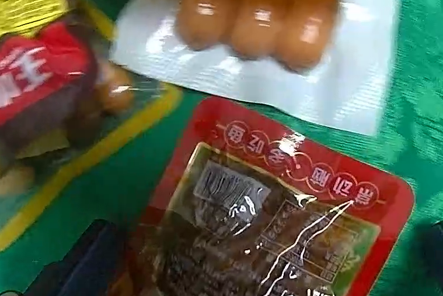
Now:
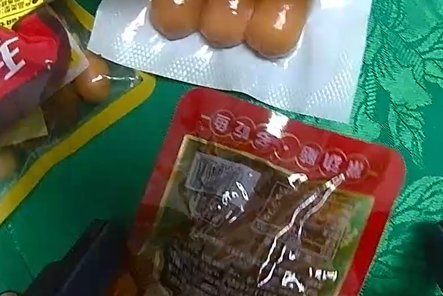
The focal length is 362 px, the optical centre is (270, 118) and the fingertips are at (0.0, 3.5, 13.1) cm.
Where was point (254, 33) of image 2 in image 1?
[282, 45]
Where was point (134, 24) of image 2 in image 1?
[158, 34]
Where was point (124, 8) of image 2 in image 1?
[148, 17]
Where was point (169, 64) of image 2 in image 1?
[194, 75]
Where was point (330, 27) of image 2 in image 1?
[357, 41]
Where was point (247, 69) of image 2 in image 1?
[274, 82]
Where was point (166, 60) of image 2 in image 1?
[191, 71]
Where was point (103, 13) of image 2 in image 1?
[125, 22]
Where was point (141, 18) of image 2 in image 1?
[166, 28]
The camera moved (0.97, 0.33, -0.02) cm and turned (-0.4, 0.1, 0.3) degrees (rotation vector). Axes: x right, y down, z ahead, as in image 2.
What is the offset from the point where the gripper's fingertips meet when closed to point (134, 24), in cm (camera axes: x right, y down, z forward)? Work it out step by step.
Match in image 1: (158, 34)
Lens distortion: too large to triangulate
Depth ≈ 12.2 cm
Right of the camera ≈ -5.0 cm
Down from the camera ≈ -3.4 cm
From the fingertips = (right, down, depth) - fingertips = (-5.0, -3.4, 12.2) - (0.0, 3.5, 13.1) = (-5.0, -6.9, -0.9) cm
Would the fingertips close on that exact spot? no
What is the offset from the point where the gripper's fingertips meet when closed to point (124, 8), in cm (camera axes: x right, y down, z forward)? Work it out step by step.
Match in image 1: (148, 17)
Lens distortion: too large to triangulate
Depth ≈ 12.2 cm
Right of the camera ≈ -5.4 cm
Down from the camera ≈ -4.1 cm
From the fingertips = (right, down, depth) - fingertips = (-5.4, -4.1, 12.2) - (0.0, 3.5, 13.1) = (-5.4, -7.6, -0.9) cm
Would the fingertips close on that exact spot? no
